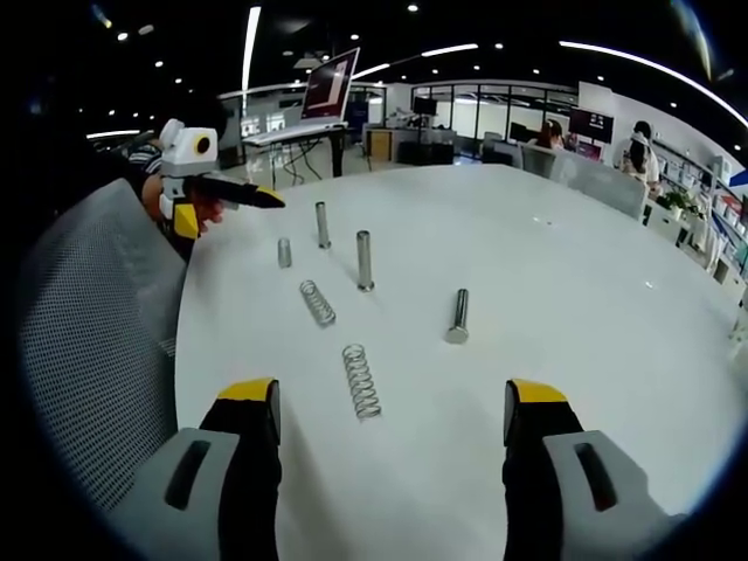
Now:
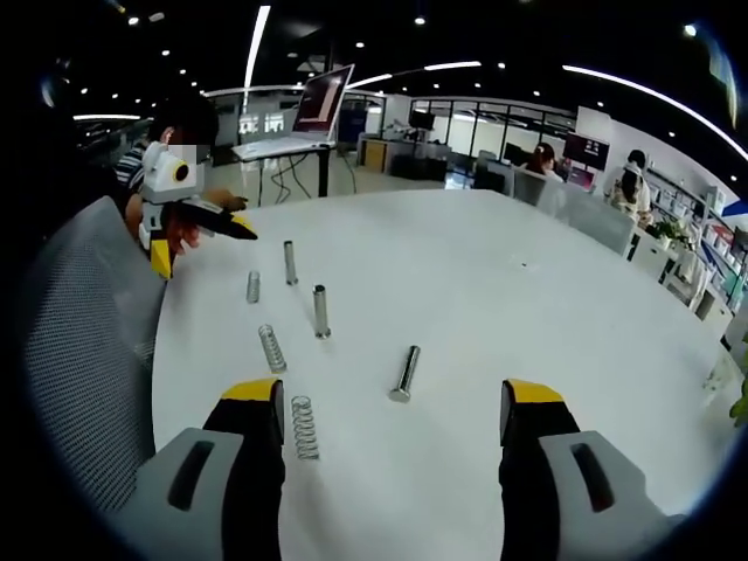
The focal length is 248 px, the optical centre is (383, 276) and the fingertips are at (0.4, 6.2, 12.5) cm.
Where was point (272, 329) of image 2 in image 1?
[315, 284]
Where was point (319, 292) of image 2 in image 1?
[363, 237]
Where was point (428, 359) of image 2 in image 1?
[476, 302]
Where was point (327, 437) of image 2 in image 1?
[387, 388]
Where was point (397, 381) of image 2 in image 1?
[452, 322]
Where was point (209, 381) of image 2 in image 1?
[241, 352]
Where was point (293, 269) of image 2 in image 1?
[326, 232]
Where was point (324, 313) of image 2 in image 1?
[368, 263]
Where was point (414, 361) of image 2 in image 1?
[465, 303]
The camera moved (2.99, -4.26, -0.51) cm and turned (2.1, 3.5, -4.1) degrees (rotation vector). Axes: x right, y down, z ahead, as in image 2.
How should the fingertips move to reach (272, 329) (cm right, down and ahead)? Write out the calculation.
In image 1: (315, 284)
Lens distortion: too large to triangulate
Depth ≈ 24.7 cm
Right of the camera ≈ -12.1 cm
Down from the camera ≈ 5.7 cm
Offset = (right, down, depth) - fingertips = (-12.1, 5.7, 24.7) - (0.4, 6.2, 12.5) = (-12.5, -0.5, 12.2) cm
If I closed now, would that point be between the fingertips? no
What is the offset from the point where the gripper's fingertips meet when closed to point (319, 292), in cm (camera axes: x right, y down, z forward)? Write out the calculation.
In image 1: (363, 237)
Lens distortion: small
Without the rotation = (363, 237) rotated by (-2.1, -3.5, 4.1) degrees = (350, 244)
Disparity in y = 244 - 292 = -48 px
Pixels from centre = 244 - 276 = -32 px
Depth = (focal length * move down - pixels from centre * move ahead) / disparity = (248 * (-4.26) - (-32) * (-0.51)) / (-48) = (-1056.48 - 16.32) / (-48) = -1072.8 / (-48) = 22.3 cm
Right of the camera ≈ -5.9 cm
Down from the camera ≈ 1.5 cm
Offset = (right, down, depth) - fingertips = (-5.9, 1.5, 22.3) - (0.4, 6.2, 12.5) = (-6.3, -4.7, 9.8) cm
If I closed now, would that point be between the fingertips? no
